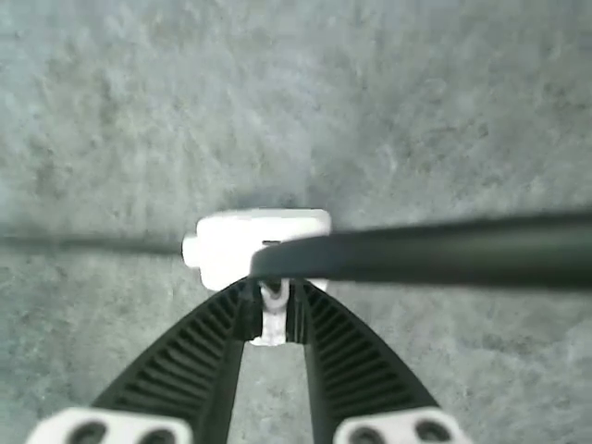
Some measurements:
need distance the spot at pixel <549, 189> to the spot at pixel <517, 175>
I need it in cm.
The actual distance between the spot at pixel <549, 189> and the spot at pixel <517, 175> is close to 1.4 cm.
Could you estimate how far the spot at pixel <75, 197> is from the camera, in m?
From where the picture was taken, the spot at pixel <75, 197> is about 0.174 m away.
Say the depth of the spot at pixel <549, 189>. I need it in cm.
The spot at pixel <549, 189> is at a depth of 15.8 cm.
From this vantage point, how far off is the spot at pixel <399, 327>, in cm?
The range from the camera to the spot at pixel <399, 327> is 17.8 cm.
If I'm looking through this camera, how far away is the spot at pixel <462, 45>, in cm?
The spot at pixel <462, 45> lies at roughly 14.7 cm from the camera.
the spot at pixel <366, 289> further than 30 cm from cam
no
